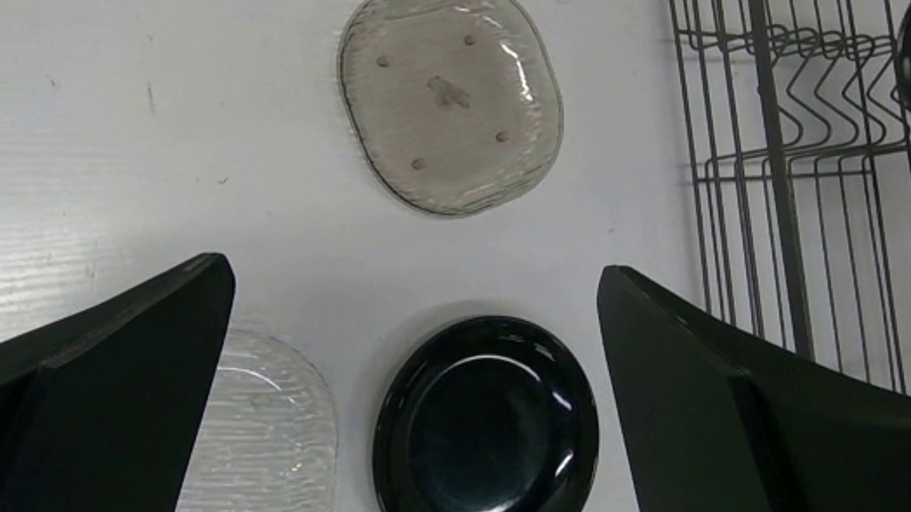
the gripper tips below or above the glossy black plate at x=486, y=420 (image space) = Above.
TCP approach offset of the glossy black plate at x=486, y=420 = 74 mm.
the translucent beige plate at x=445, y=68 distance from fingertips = 298 mm.
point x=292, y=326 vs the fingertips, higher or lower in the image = Lower.
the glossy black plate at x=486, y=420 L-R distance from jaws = Right by 34 mm.
